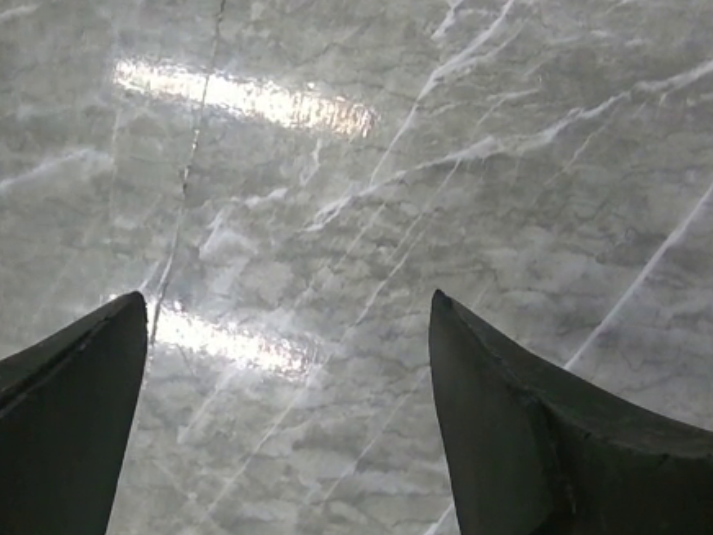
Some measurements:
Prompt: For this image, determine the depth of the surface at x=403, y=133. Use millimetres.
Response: 253

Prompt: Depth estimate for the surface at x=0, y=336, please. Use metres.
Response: 0.287

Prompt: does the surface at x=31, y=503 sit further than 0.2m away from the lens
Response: no

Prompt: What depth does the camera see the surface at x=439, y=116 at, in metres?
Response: 0.250

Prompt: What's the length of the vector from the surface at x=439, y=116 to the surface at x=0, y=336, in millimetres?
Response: 220

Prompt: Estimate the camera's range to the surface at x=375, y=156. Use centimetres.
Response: 25.5

